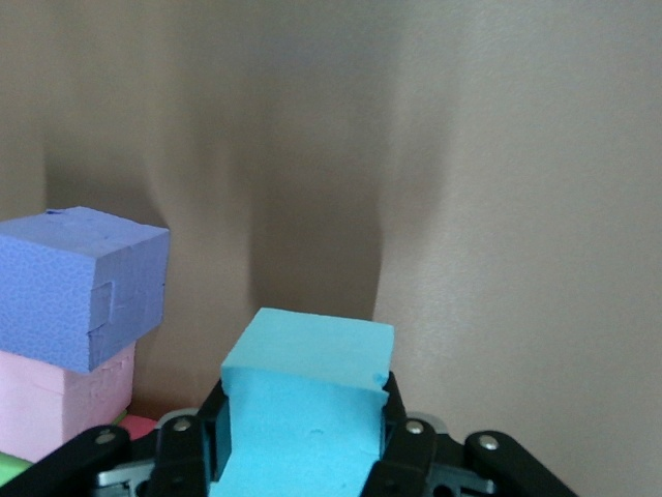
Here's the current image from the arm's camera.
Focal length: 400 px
Input: Between the light blue matte foam cube at (306, 399) and the surface at (331, 99), which is at greater depth? Return JSON.
Output: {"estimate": "surface at (331, 99)"}
Input: Estimate how far from the lens the purple foam cube is. Use mm. Return JSON.
Output: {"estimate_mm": 172}
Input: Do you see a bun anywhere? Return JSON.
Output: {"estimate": false}
Input: If I'm looking through this camera, how far away is the surface at (93, 388), in mm? Return JSON.
Output: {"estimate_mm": 216}
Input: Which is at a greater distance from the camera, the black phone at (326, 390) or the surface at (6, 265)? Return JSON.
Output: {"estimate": null}
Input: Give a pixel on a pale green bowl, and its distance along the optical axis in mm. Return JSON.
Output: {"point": null, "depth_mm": null}
